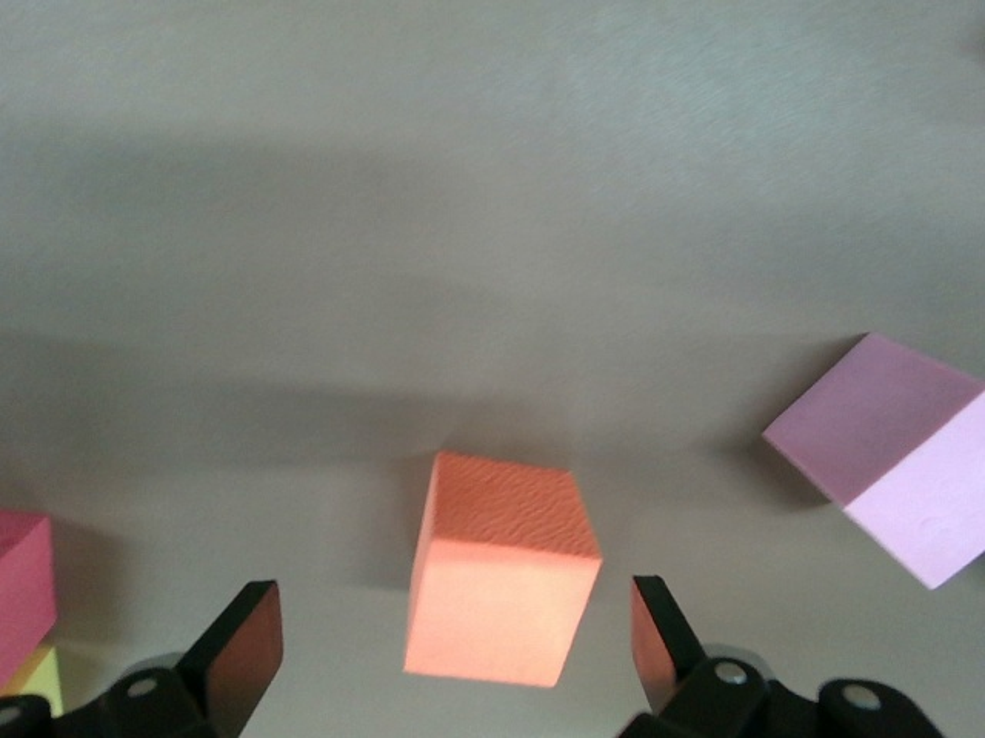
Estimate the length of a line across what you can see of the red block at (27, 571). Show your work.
True size: about 6.1 cm
Endpoints: (27, 514), (27, 657)
Size in pixels = 657 - 514 = 143 px
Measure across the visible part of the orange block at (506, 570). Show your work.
True size: about 8.3 cm
Endpoints: (489, 679), (523, 465)
Size in pixels = sqrt((523 - 489)^2 + (679 - 465)^2) = 217 px
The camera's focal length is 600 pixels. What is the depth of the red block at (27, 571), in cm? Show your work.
Distance from the camera = focal length * true size / size in pixels = 600 * 6.1 / 143 = 25.6 cm
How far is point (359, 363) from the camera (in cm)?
23.5
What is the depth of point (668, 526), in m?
0.28
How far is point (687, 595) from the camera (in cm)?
29.3
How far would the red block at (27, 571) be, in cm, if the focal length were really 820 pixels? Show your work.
Distance from the camera = focal length * true size / size in pixels = 820 * 6.1 / 143 = 35.0 cm
